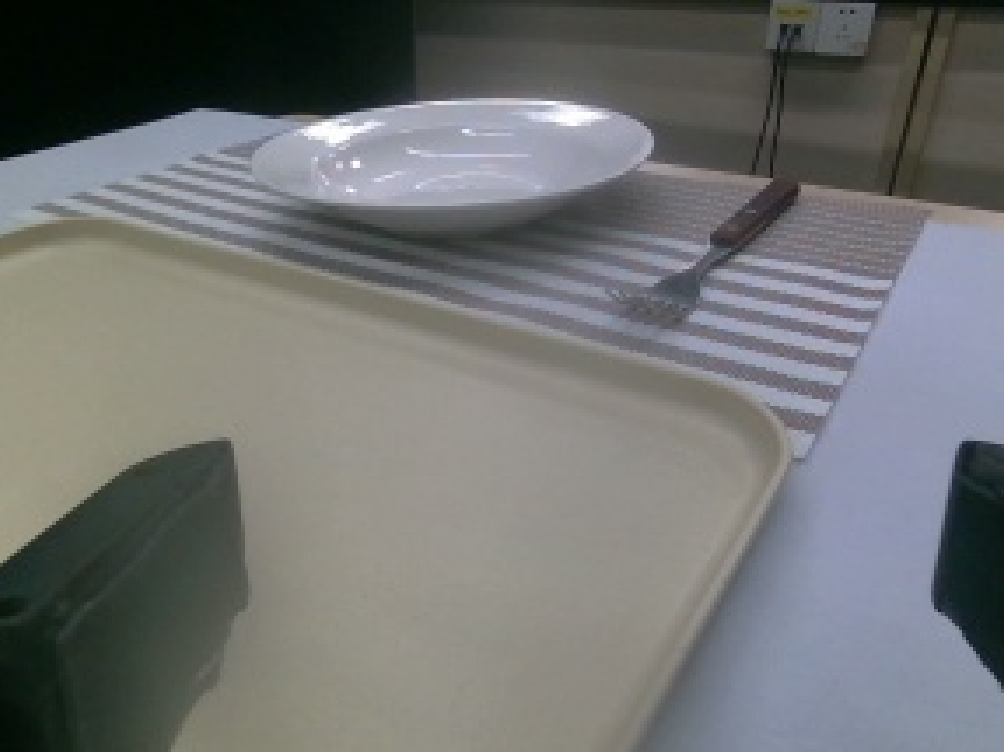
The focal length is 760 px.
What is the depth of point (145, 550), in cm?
6.6
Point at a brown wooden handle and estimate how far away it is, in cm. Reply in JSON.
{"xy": [771, 201], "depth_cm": 39.3}
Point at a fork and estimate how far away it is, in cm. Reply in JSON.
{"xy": [662, 302], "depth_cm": 31.5}
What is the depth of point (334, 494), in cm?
21.2
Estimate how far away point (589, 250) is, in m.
0.369
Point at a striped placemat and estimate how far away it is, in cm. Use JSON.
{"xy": [774, 330], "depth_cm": 29.6}
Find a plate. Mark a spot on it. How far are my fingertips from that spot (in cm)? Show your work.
Where the fingertips would meet: at (580, 463), depth ~ 11.2 cm
Plate: at (463, 166), depth ~ 46.1 cm
Ahead = object depth - fingertip depth = 46.1 - 11.2 = 34.9 cm
Right of the fingertips ~ -4.3 cm
Down from the fingertips ~ -16.0 cm
Total distance = sqrt(ahead**2 + right**2 + down**2) = sqrt(34.9**2 + (-4.3)**2 + (-16.0)**2) = 38.6 cm
